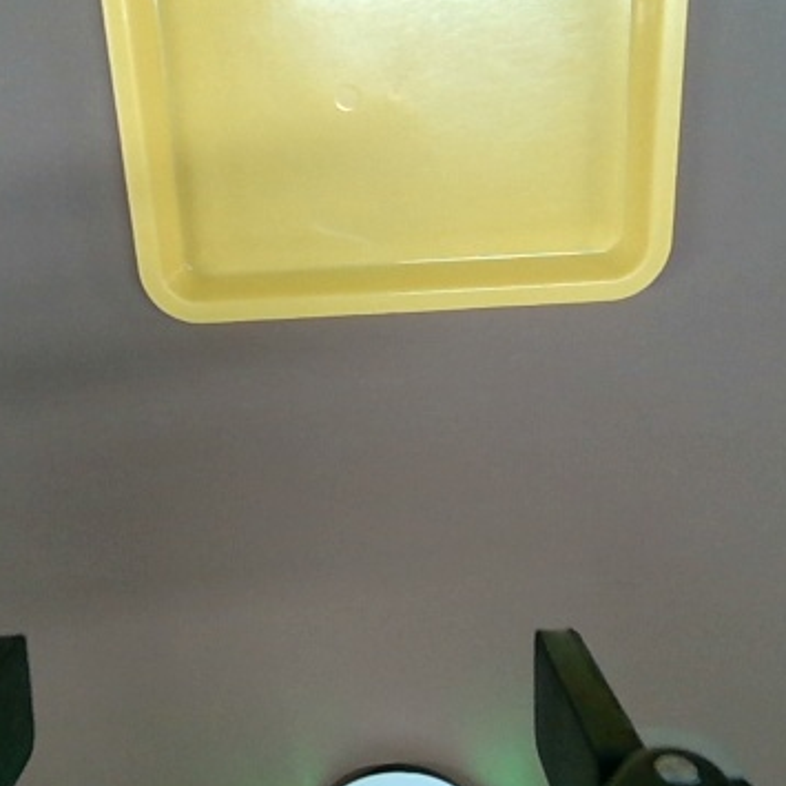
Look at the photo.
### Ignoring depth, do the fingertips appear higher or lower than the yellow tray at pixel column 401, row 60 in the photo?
Lower

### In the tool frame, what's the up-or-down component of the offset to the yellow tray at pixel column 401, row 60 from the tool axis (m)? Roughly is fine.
Up by 0.18 m

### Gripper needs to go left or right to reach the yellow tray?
Right

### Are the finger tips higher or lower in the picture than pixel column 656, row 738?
Higher

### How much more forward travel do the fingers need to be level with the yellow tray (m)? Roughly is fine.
Approx. 0.38 m

